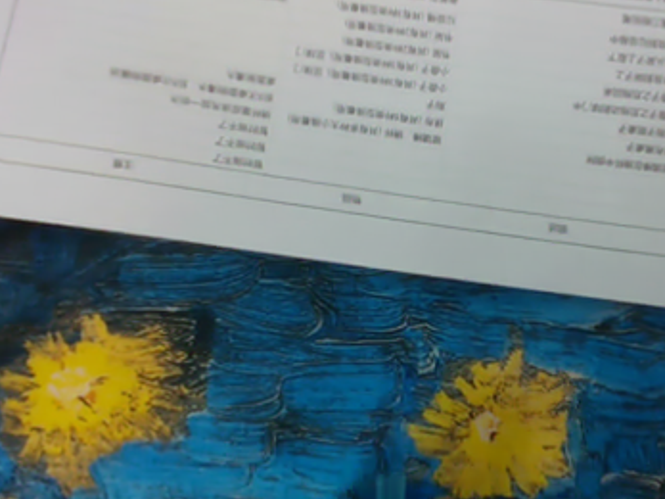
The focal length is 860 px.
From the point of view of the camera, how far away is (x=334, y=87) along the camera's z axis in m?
0.256

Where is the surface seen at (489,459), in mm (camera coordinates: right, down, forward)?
(47, 64, 257)

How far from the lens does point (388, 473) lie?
26.0 cm

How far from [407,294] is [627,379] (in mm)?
71

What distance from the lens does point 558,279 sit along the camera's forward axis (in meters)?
0.246

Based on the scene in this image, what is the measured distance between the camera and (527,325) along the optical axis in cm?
25.8

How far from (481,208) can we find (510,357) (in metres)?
0.047

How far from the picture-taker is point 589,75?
0.832 feet

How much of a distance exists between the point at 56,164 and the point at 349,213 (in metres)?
0.081

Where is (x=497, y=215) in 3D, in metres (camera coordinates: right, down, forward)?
(0.048, -0.010, 0.249)

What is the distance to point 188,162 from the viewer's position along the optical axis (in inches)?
9.82

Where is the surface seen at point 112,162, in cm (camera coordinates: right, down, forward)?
(-6.1, -2.4, 24.8)

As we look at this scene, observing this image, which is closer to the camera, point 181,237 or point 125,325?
point 181,237

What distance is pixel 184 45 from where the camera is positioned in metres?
0.258

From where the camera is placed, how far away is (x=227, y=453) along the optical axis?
264mm

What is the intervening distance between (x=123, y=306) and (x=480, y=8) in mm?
139

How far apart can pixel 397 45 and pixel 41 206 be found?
0.110 meters

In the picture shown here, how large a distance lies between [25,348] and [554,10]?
188 millimetres

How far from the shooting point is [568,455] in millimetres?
255
